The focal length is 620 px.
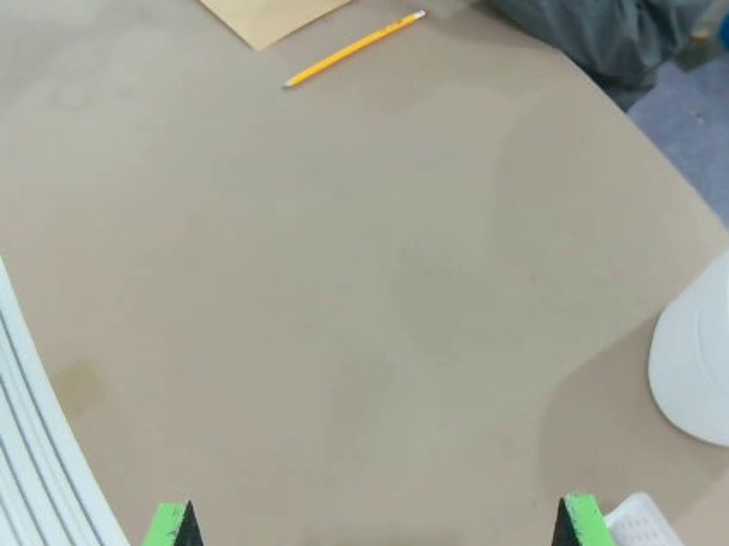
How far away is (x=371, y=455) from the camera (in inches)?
17.87

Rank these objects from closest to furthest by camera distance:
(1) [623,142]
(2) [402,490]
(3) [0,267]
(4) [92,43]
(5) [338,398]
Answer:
(2) [402,490] → (5) [338,398] → (1) [623,142] → (4) [92,43] → (3) [0,267]

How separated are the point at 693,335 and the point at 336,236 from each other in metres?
0.30

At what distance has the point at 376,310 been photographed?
503 millimetres

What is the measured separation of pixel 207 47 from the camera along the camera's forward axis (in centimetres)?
63.1

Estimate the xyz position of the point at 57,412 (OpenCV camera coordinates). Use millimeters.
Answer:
(-334, 143, 610)

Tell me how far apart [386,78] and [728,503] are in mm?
504

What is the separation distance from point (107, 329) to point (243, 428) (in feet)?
0.49

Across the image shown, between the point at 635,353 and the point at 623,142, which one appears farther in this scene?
the point at 623,142

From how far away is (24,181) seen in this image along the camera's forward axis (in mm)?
564

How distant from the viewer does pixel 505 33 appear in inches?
25.21

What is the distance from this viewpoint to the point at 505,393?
1.554 ft

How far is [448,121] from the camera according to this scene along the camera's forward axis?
58.5cm

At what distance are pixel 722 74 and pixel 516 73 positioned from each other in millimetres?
1702

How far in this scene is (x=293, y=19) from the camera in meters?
0.64

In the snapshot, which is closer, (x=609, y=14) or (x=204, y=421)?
(x=204, y=421)

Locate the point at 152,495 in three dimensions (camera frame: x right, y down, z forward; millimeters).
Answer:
(-164, 167, 440)

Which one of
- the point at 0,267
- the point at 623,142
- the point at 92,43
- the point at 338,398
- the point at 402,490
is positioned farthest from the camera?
the point at 0,267

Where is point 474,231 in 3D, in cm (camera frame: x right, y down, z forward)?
(9.4, -3.6, 53.4)

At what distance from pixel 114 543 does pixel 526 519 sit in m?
0.40

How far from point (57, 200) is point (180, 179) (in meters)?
0.13

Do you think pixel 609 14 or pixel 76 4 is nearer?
pixel 609 14

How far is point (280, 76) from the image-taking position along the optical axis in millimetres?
610
